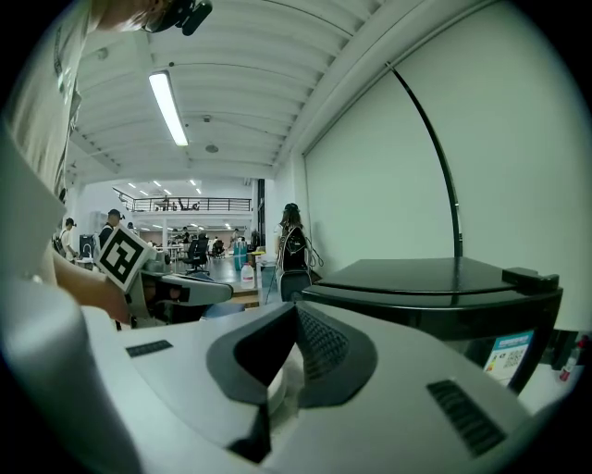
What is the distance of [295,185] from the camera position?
207.6 centimetres

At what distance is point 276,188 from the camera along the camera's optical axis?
2988mm

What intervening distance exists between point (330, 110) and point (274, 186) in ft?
6.828

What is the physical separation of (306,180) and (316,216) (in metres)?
0.641

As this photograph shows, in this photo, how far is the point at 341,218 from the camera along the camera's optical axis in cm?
143.4

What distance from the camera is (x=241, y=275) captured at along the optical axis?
2574 millimetres

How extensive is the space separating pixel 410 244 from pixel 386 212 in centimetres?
30.4

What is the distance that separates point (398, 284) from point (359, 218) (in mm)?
1145

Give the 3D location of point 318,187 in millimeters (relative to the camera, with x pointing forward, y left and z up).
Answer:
(1829, -311, 612)

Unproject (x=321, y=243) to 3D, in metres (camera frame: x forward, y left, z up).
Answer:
(1.811, -0.338, -0.152)

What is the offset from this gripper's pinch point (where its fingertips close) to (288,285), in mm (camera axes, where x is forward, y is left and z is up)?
(1098, 62, -426)

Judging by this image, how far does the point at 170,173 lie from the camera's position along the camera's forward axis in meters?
2.332

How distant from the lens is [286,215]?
1397 mm

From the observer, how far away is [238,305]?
53.49 inches

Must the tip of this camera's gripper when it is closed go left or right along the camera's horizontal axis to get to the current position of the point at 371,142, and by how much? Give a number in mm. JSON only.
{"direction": "right", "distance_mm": 667}

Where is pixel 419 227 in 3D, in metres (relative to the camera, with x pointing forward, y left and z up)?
(0.726, -0.800, 0.033)

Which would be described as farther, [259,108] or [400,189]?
[259,108]

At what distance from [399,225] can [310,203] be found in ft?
4.442

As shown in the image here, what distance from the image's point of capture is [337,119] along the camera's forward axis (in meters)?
1.342

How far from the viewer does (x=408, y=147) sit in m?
0.722

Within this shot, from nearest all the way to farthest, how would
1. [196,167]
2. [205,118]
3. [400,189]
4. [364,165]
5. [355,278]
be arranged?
[355,278] < [400,189] < [364,165] < [205,118] < [196,167]

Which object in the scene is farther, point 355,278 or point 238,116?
point 238,116

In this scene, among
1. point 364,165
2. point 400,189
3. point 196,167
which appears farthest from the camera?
point 196,167

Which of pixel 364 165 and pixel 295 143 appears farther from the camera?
pixel 295 143

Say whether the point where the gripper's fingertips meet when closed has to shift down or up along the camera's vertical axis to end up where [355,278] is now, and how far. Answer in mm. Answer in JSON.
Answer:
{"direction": "down", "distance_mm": 33}

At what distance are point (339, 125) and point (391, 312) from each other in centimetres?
183.2

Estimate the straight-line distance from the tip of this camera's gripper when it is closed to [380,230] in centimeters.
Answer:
113.6
